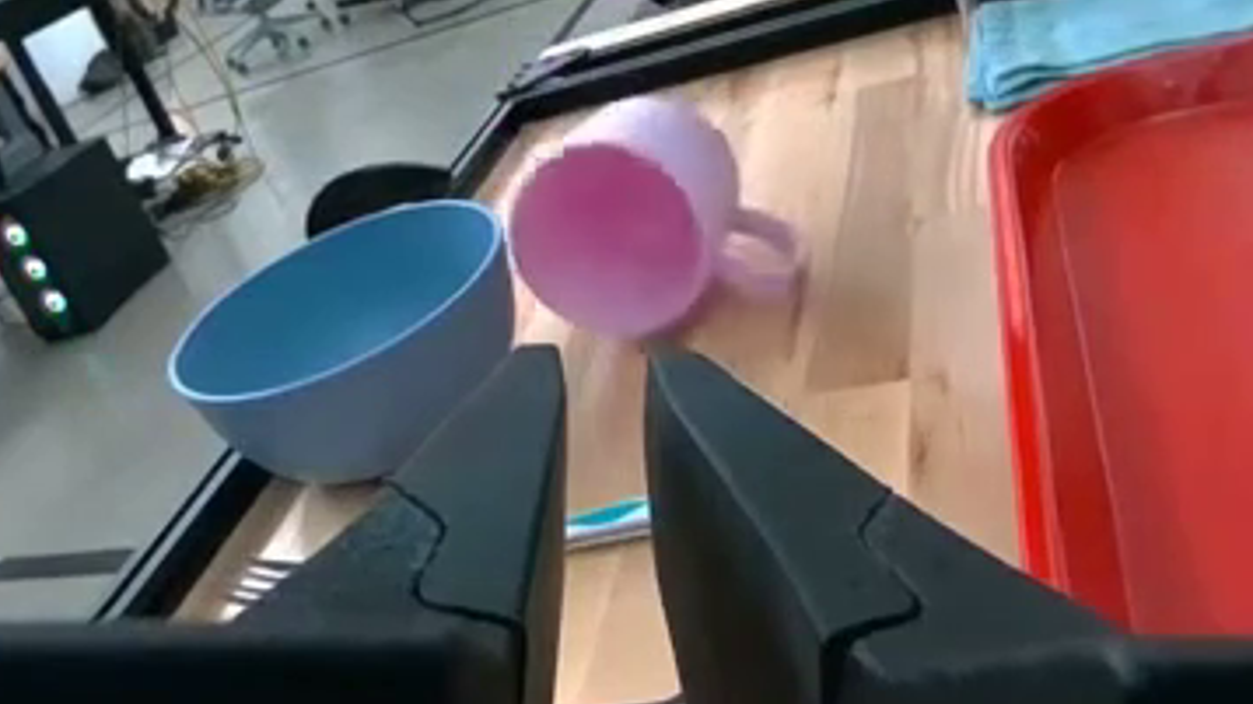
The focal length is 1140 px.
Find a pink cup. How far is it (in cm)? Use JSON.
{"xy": [628, 218], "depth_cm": 46.4}
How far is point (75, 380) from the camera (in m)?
3.180
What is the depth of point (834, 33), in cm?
73.8
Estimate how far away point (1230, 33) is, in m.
0.520
